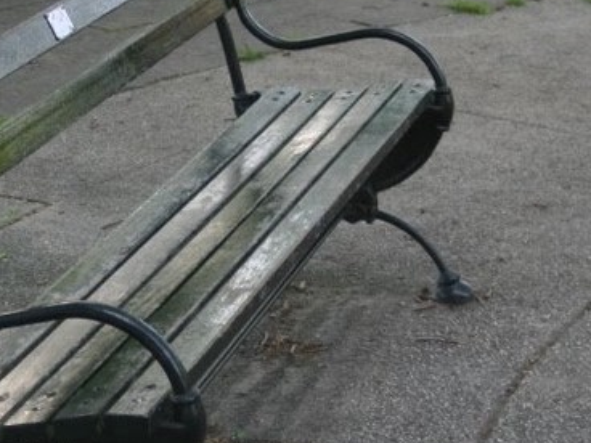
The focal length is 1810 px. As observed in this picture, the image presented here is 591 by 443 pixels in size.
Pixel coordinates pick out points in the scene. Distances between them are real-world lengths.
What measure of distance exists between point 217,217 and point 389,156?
1.02 metres

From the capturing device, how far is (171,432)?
3.14m

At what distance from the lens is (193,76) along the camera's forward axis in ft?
23.9

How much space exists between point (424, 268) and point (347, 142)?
675 mm

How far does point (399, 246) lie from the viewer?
5.53 meters

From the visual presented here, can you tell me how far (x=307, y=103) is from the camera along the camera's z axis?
5.33m

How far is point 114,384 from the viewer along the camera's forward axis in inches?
132

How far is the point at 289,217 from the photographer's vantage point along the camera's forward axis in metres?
4.30

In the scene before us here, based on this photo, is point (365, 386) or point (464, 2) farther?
point (464, 2)

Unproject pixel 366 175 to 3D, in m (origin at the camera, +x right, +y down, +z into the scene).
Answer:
(0.18, -0.12, 4.65)

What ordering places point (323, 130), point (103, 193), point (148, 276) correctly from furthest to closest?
1. point (103, 193)
2. point (323, 130)
3. point (148, 276)

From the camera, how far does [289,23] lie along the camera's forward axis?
799cm

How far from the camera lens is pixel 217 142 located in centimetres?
499

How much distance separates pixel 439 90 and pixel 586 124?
66.4 inches

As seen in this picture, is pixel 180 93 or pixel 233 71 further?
pixel 180 93

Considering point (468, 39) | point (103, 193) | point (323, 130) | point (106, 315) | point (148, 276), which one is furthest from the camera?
point (468, 39)

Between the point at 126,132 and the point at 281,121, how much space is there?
1.54 meters

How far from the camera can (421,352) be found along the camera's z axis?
479 cm

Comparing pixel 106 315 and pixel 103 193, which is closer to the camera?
pixel 106 315

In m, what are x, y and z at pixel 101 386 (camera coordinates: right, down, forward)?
(-0.36, 0.31, 3.36)

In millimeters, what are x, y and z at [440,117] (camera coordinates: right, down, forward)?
(409, -291, 5131)

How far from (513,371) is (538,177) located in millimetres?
1535

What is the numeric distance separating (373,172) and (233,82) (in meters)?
0.77
